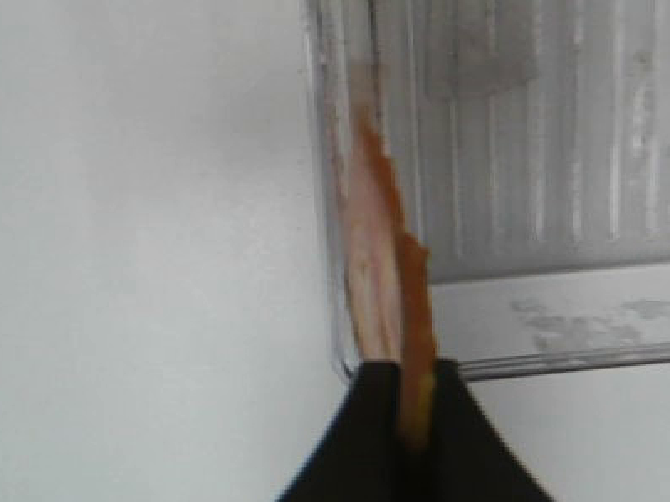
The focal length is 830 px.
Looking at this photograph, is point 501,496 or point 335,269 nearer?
point 501,496

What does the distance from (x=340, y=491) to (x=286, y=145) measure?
155mm

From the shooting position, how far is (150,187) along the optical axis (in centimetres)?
23.3

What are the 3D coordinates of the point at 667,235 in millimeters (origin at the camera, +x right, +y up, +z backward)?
(98, 4, -239)

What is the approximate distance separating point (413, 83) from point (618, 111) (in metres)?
0.06

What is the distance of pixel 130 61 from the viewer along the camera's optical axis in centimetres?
22.1

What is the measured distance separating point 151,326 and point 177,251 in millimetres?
24

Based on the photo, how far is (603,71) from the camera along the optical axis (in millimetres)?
223

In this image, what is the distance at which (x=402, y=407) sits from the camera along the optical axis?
10.3 cm

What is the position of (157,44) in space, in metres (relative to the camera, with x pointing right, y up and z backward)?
(-0.047, 0.054, -0.220)

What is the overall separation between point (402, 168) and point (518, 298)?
53 millimetres

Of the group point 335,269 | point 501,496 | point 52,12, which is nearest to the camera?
point 501,496

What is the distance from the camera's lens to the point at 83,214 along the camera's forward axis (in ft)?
0.77

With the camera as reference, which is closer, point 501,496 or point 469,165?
point 501,496

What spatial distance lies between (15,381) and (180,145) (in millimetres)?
85

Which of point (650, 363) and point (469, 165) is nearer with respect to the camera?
point (469, 165)

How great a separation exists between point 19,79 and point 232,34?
0.185 feet

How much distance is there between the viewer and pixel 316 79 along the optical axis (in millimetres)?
223

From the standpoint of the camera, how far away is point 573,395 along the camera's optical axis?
0.26 m

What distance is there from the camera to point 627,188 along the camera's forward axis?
23.4 centimetres

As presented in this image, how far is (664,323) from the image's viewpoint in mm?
248

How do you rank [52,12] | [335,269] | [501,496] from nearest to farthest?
[501,496]
[52,12]
[335,269]

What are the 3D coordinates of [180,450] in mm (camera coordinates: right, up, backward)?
(-46, -60, -259)
